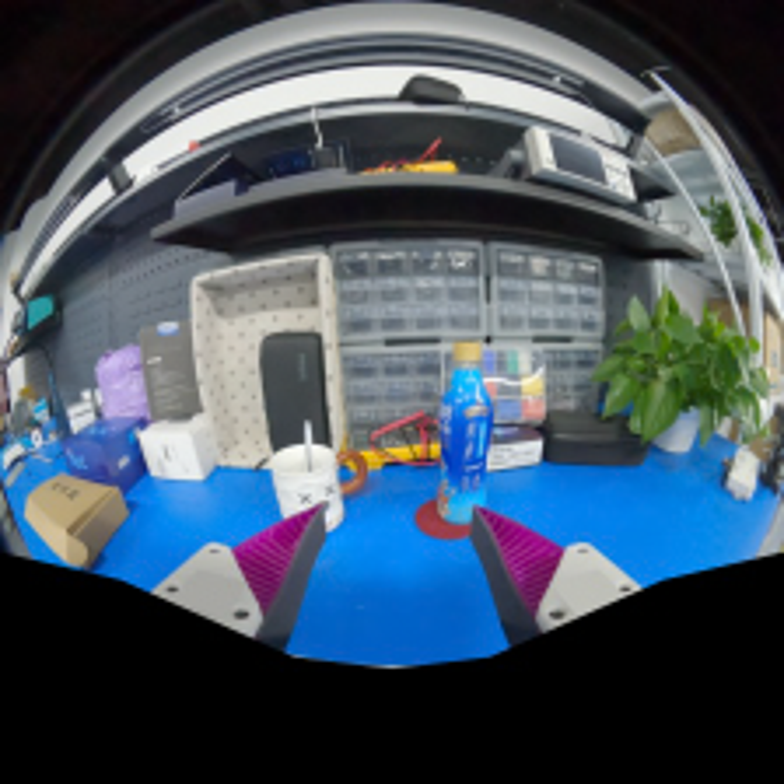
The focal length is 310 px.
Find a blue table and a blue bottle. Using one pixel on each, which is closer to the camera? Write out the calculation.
Blue table: pixel (393, 589), depth ≈ 26.1 cm
Blue bottle: pixel (463, 425), depth ≈ 31.5 cm
Comparison: 26.1 < 31.5
Closer: blue table
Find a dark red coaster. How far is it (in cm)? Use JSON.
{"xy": [435, 523], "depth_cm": 35.9}
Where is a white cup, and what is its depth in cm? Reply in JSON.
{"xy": [306, 481], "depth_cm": 31.4}
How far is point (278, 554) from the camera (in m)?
0.100
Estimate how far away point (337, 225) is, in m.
0.586
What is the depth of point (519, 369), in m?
0.514
